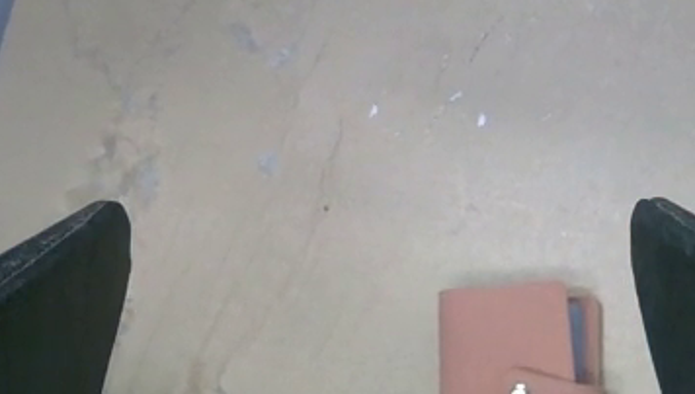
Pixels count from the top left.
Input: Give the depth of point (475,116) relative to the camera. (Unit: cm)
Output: 45.4 cm.
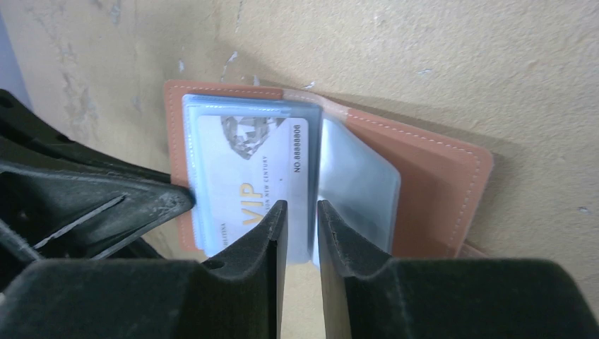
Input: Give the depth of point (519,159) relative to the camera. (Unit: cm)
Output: 10.7 cm.
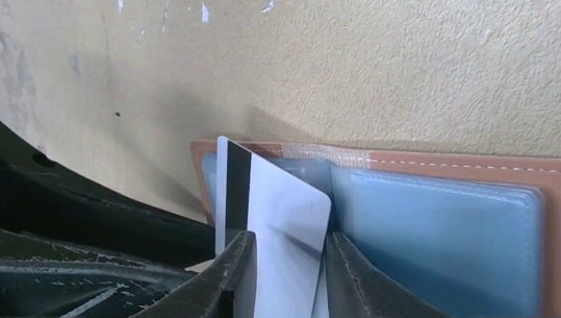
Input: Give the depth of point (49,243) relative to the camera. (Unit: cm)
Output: 15.4 cm.
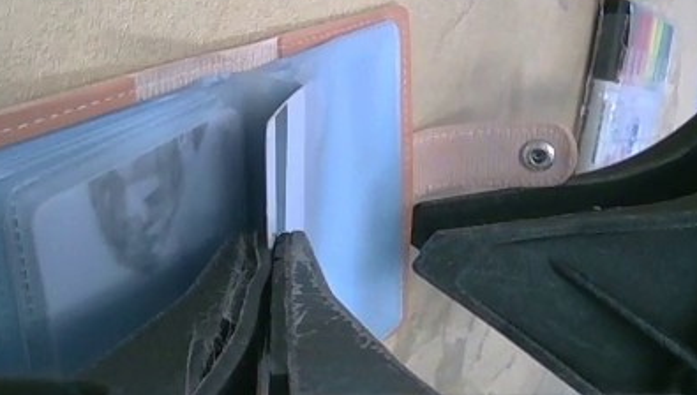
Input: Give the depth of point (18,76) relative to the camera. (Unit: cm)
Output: 12.2 cm.
